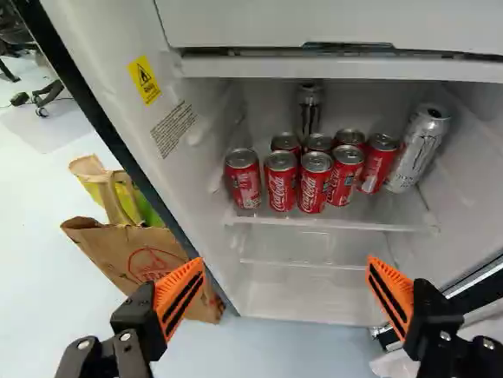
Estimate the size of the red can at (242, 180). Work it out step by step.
Physical size ~ 10.7 cm
Endpoints: (242, 148), (242, 208)
Size in the image = 208 - 148 = 60 px
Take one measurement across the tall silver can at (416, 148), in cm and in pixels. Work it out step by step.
Physical size ~ 5.7 cm
Endpoints: (402, 141), (432, 157)
Size in the image = sqrt((432 - 402)**2 + (157 - 141)**2) = 34 px
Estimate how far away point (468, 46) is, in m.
0.176
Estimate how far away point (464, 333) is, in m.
0.264
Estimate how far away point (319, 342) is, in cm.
58.6
